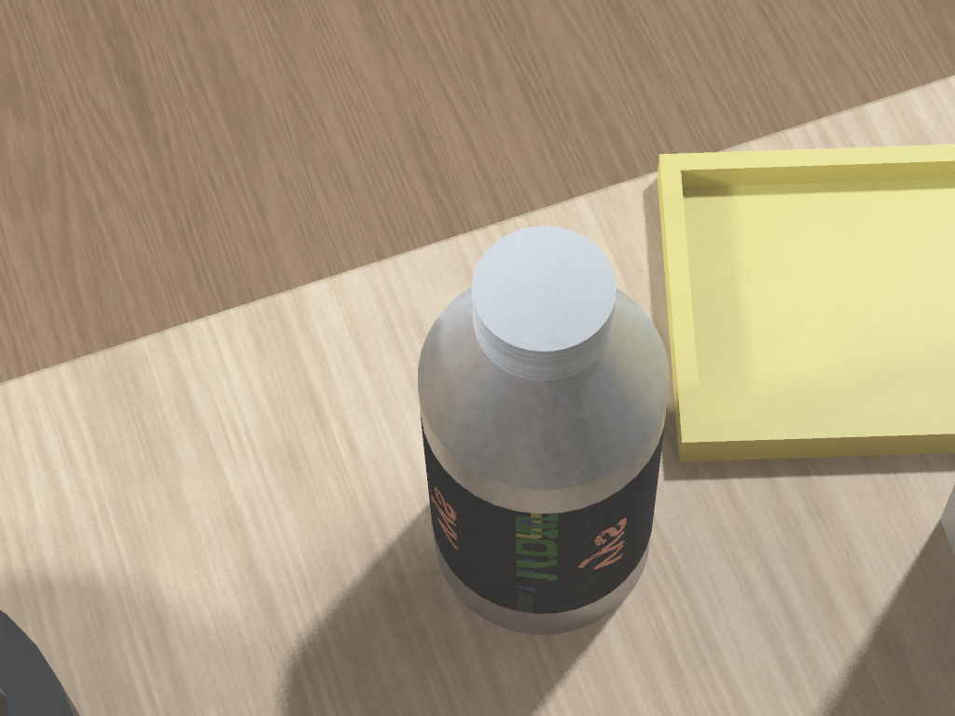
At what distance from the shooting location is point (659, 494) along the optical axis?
554 millimetres

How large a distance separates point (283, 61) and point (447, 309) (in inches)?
44.27

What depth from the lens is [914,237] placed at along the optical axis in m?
0.586

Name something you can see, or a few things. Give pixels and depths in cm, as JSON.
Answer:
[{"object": "bottle", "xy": [543, 434], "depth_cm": 45.1}]

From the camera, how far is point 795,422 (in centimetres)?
55.0

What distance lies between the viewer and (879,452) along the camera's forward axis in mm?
556

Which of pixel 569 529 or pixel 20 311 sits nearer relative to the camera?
pixel 569 529

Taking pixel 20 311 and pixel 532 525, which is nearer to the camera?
pixel 532 525

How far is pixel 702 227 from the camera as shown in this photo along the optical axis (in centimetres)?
58.9

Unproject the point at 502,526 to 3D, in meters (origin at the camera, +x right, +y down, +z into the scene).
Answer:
(0.006, 0.038, 0.480)

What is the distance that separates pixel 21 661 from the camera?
0.500 meters

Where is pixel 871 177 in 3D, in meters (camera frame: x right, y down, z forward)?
(0.111, -0.051, 0.593)

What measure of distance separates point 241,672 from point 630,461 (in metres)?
0.131

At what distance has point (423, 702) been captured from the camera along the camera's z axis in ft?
1.735

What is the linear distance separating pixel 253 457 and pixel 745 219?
0.152m

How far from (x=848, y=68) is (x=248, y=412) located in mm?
1069

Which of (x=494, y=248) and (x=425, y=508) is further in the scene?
(x=425, y=508)

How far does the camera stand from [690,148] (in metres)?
1.528
